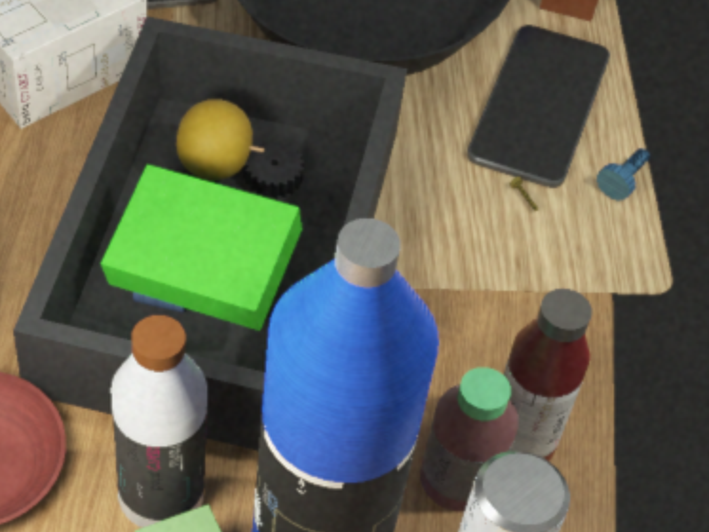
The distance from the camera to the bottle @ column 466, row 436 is 94.9 centimetres.
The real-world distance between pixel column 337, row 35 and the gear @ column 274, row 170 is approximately 16.8 centimetres.
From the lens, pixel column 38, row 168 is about 115.4 centimetres away.
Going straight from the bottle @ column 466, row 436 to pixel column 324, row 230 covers 24.6 centimetres.
